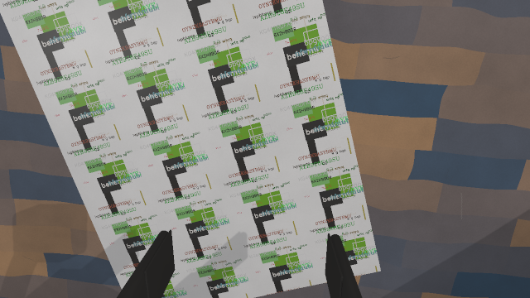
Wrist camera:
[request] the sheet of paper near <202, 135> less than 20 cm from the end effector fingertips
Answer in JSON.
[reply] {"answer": true}
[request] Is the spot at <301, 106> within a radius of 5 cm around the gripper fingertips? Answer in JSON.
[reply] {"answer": false}
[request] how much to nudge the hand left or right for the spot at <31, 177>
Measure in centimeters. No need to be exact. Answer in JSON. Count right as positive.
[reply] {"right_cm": -17}
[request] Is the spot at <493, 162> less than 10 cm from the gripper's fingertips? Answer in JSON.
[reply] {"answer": false}
